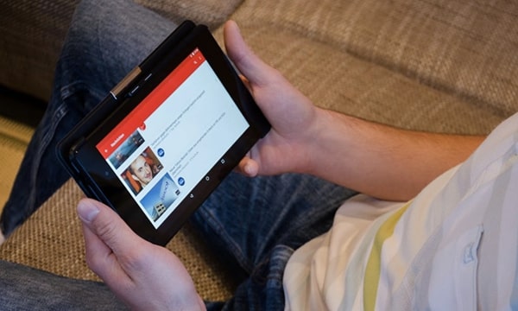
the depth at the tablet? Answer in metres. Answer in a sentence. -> Seen from the camera, the tablet lies at a depth of 1.10 m.
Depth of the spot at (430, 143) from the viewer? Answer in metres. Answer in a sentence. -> From the viewpoint of this photo, the spot at (430, 143) is 1.26 m away.
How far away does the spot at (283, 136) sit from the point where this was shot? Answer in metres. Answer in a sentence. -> The camera is separated from the spot at (283, 136) by 1.23 m.
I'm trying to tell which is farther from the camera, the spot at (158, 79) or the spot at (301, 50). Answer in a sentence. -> Between the spot at (158, 79) and the spot at (301, 50), the more distant from the lens is the spot at (301, 50).
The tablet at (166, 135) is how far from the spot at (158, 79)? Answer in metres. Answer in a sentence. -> The distance of the spot at (158, 79) from the tablet at (166, 135) is about 0.06 m.
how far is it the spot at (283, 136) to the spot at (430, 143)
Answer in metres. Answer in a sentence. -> The real-world distance between the spot at (283, 136) and the spot at (430, 143) is approximately 0.17 m.
